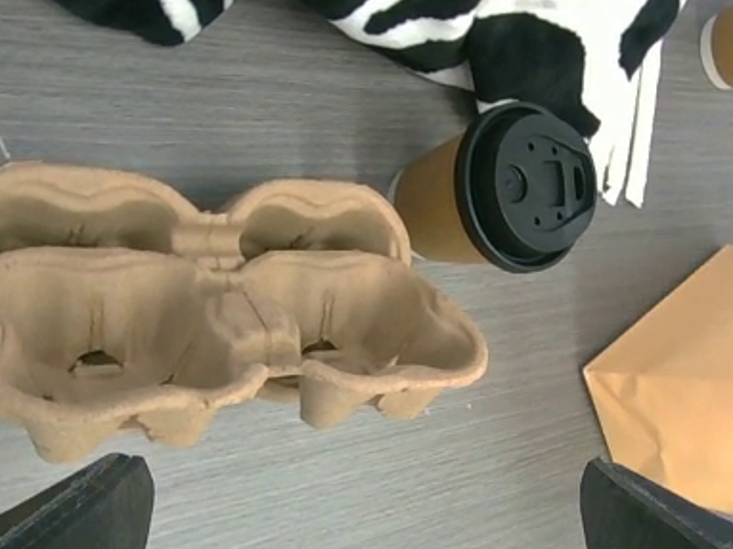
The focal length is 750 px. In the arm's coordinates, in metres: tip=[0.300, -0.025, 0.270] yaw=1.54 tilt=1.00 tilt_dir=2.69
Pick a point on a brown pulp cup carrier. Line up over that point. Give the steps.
Brown pulp cup carrier: pixel (108, 307)
Where the gripper would land: (160, 427)
Error right in the picture ≈ -0.004 m
Error up in the picture ≈ 0.047 m
Picture right, in the arm's axes = (cos(yaw), sin(yaw)) = (cos(1.54), sin(1.54)) = (0.031, 1.000)
Picture up, in the arm's axes = (-sin(yaw), cos(yaw)) = (-1.000, 0.031)
Move = error right × picture right + error up × picture up = -0.004 × (0.031, 1.000) + 0.047 × (-1.000, 0.031) = (-0.047, -0.003) m
Target = tip + move = (0.300, -0.025) + (-0.047, -0.003) = (0.253, -0.028) m
Length of the move = √((-0.047)² + (-0.003)²) = 0.047 m
Lined up before moving (within 0.02 m)? 0.047 ≥ 0.02, so no
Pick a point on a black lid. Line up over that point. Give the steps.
Black lid: pixel (525, 171)
Where the gripper would land: (160, 427)
Error right in the picture ≈ 0.191 m
Error up in the picture ≈ 0.122 m
Picture right, in the arm's axes = (cos(yaw), sin(yaw)) = (cos(1.54), sin(1.54)) = (0.031, 1.000)
Picture up, in the arm's axes = (-sin(yaw), cos(yaw)) = (-1.000, 0.031)
Move = error right × picture right + error up × picture up = 0.191 × (0.031, 1.000) + 0.122 × (-1.000, 0.031) = (-0.116, 0.195) m
Target = tip + move = (0.300, -0.025) + (-0.116, 0.195) = (0.184, 0.170) m
Length of the move = √((-0.116)² + 0.195²) = 0.227 m
Lined up before moving (within 0.02 m)? 0.227 ≥ 0.02, so no
